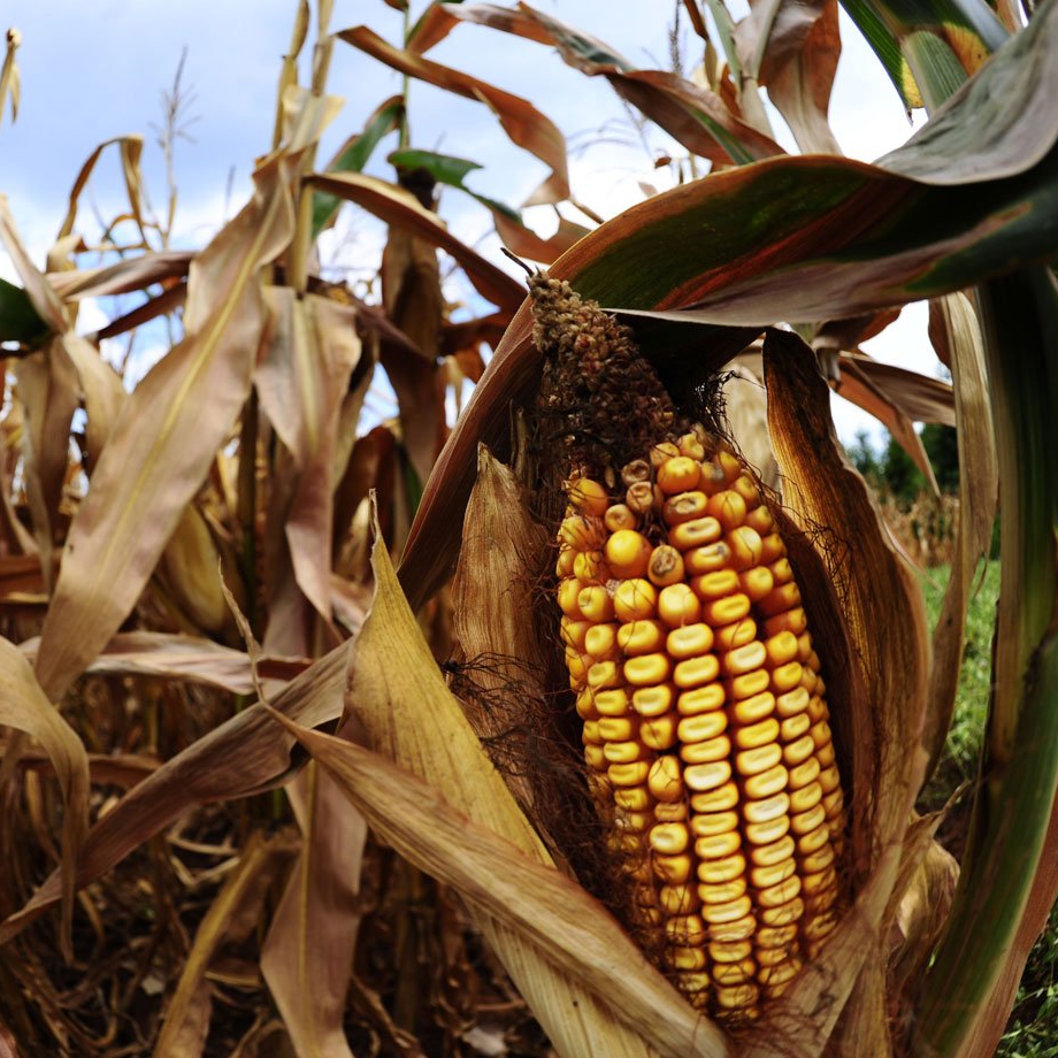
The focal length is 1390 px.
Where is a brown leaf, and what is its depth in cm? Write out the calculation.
Position in the image: (176, 418)
Edge pixels: (52, 694), (323, 99)
Size in the image = sqrt((323 - 52)^2 + (694 - 99)^2) = 654 px
Real size ≈ 32.3 cm
Distance = focal length * real size / size in the image = 1390 * 32.3 / 654 = 68.6 cm
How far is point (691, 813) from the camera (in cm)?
43.5
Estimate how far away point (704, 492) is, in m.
0.420
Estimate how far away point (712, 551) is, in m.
0.414
